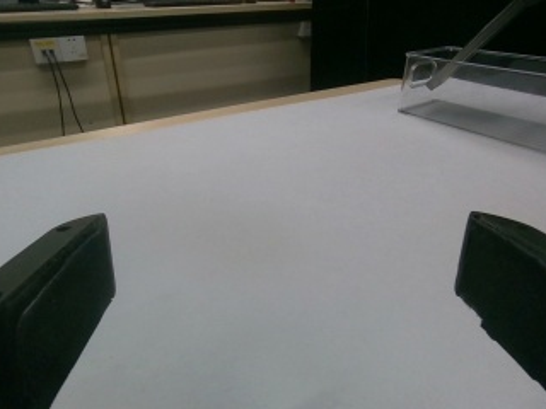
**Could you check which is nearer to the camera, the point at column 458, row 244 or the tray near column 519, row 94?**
The point at column 458, row 244

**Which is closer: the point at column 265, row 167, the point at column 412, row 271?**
The point at column 412, row 271

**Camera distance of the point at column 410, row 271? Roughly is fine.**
225 mm

